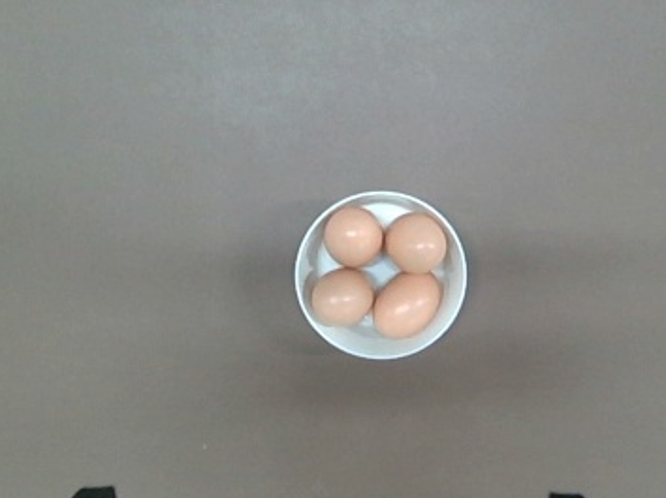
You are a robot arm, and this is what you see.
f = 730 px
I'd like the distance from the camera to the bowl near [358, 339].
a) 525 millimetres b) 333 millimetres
a)
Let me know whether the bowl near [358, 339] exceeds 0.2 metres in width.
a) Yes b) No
b)
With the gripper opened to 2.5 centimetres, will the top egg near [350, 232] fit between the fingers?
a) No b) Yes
a)
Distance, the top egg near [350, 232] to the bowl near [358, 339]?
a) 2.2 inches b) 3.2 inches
b)
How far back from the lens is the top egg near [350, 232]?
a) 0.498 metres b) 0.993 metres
a)
